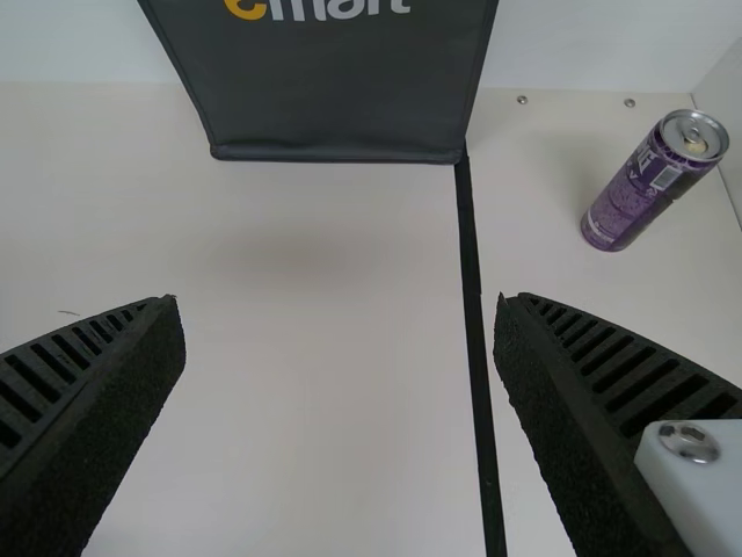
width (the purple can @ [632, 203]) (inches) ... 2.2
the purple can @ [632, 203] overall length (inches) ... 6.3
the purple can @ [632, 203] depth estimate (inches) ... 16.6
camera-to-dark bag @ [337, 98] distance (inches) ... 18.3
